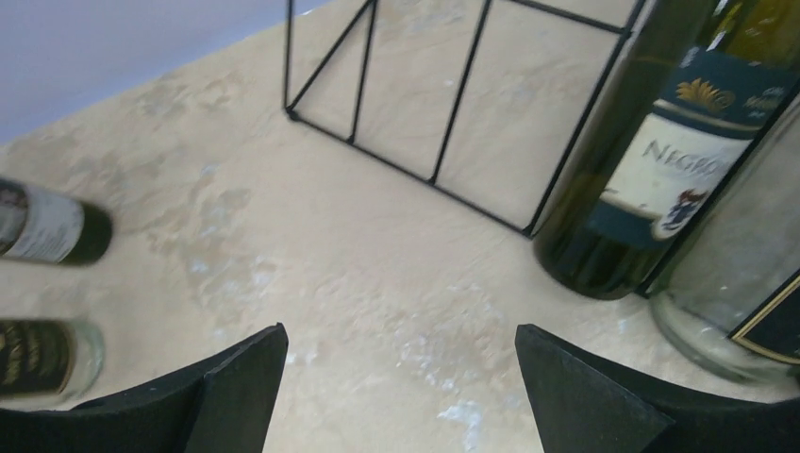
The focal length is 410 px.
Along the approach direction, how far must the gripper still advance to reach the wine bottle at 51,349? About 4.6 inches
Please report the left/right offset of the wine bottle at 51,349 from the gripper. 12.3 inches to the left
